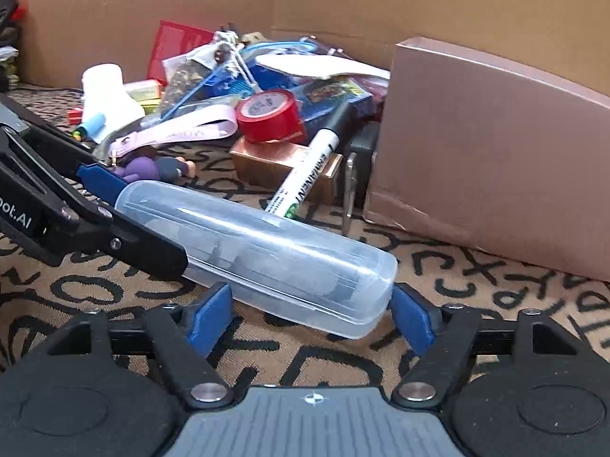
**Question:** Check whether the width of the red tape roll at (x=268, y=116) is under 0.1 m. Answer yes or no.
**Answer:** Yes

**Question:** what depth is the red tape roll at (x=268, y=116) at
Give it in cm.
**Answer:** It's about 25.0 cm away.

